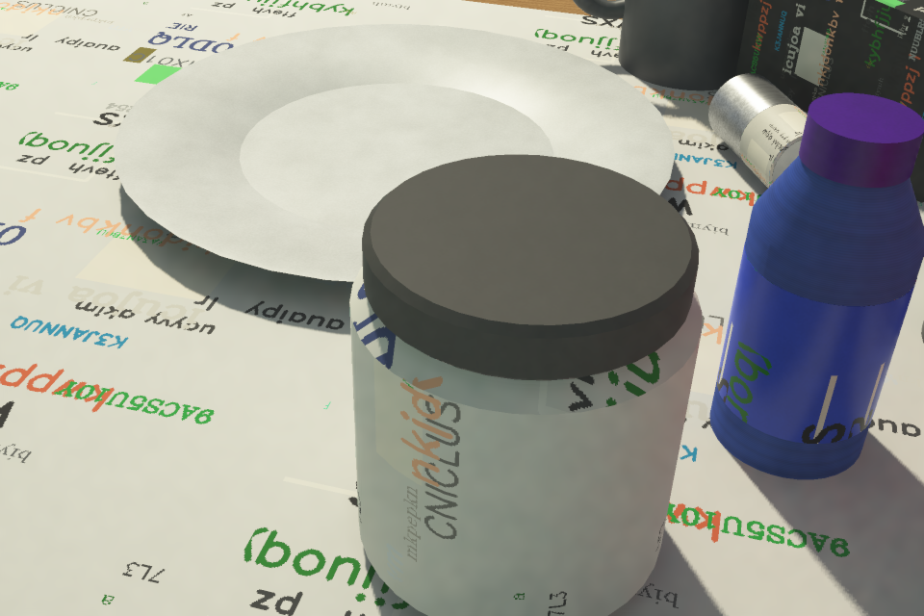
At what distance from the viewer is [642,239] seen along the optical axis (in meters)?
0.261

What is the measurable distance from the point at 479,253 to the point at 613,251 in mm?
31

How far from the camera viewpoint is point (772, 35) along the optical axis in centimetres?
52.6

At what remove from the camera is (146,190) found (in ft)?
1.463

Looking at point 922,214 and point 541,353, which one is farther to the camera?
point 922,214

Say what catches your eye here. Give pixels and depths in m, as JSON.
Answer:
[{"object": "battery", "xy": [757, 124], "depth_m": 0.478}, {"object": "bottle", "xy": [822, 292], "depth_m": 0.302}]

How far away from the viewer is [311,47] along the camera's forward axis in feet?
1.869

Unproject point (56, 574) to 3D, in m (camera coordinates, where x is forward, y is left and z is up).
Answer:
(0.304, 0.111, -0.073)

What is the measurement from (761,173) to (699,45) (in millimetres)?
110

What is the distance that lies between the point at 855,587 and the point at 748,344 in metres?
0.074

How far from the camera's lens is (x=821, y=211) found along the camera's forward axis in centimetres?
29.7

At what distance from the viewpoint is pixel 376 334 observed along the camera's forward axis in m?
0.257

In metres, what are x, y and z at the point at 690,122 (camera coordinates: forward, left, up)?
(0.539, -0.111, 0.090)

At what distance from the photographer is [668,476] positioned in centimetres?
28.0

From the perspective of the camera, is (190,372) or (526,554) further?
(190,372)

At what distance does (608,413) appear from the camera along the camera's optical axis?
0.799 feet

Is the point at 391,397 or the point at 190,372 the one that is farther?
the point at 190,372

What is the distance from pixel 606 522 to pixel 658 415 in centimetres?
3.0
